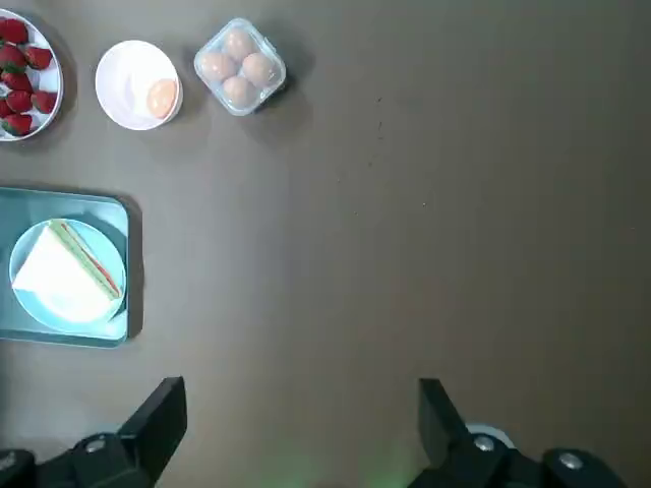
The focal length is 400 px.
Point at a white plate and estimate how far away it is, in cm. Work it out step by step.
Location: (132, 65)
Opposite edges: (117, 45), (157, 126)
Size in pixels = sqrt((157 - 117)^2 + (126 - 45)^2) = 90 px
Physical size ≈ 12.1 cm
Distance from the camera = focal length * physical size / size in pixels = 400 * 12.1 / 90 = 53.8 cm
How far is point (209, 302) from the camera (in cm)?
64.2
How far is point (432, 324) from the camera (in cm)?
63.5
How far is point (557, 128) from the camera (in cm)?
57.7
